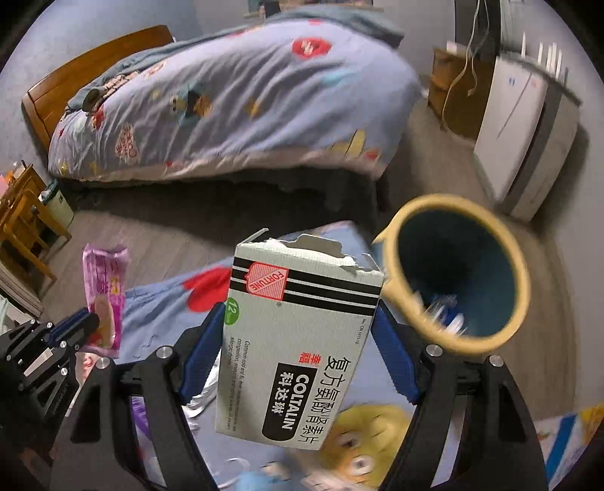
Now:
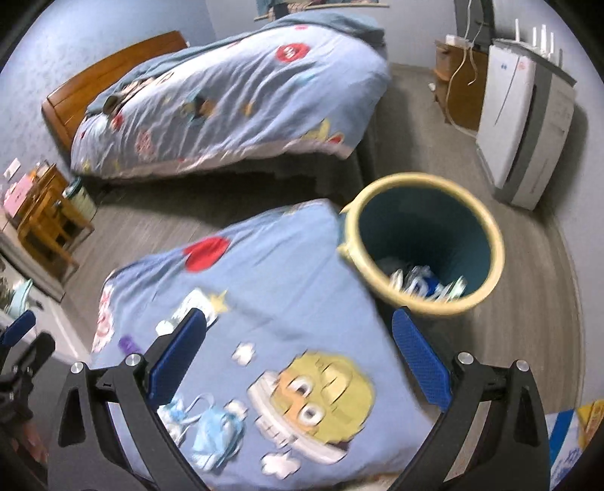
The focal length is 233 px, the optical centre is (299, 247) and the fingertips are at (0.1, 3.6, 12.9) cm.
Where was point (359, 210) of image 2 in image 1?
[396, 237]
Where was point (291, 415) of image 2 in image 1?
[340, 469]
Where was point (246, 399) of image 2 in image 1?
[289, 461]
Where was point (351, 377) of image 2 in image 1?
[401, 423]
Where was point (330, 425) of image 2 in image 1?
[380, 470]
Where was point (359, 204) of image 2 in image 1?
[396, 231]
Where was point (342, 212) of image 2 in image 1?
[377, 241]
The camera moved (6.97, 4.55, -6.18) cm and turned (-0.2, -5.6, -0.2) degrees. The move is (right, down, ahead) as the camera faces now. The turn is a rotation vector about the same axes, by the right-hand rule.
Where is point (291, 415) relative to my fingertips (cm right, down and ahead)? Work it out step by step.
Same point in image 1: (340, 469)
Lens distortion: too large to triangulate
Estimated depth ≈ 21.8 cm
Right of the camera ≈ -0.9 cm
Down from the camera ≈ 19.5 cm
Offset = (right, down, depth) - fingertips = (-0.9, 19.5, 21.8) - (0.1, 3.6, 12.9) = (-1.0, 15.9, 8.9) cm
Is that point where the fingertips would close? no
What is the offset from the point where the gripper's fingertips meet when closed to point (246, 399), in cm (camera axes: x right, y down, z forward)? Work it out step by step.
Same point in image 1: (289, 461)
Lens distortion: too large to triangulate
Estimated depth ≈ 23.8 cm
Right of the camera ≈ -6.5 cm
Down from the camera ≈ 18.9 cm
Offset = (right, down, depth) - fingertips = (-6.5, 18.9, 23.8) - (0.1, 3.6, 12.9) = (-6.6, 15.3, 10.9) cm
Is that point where the fingertips would close? no
